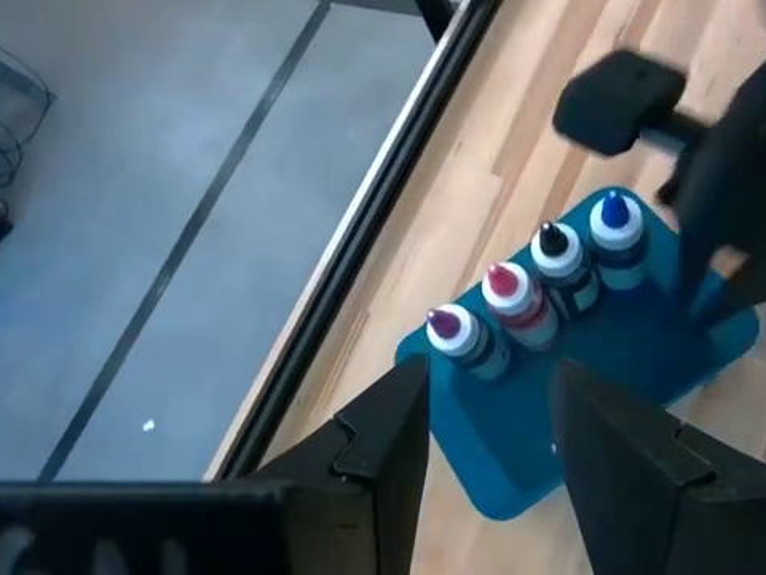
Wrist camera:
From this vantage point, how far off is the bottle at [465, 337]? Roughly 29.7 cm.
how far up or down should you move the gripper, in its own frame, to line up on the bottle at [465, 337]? 7.0 cm down.
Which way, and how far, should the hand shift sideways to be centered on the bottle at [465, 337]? 0.4 cm to the left.
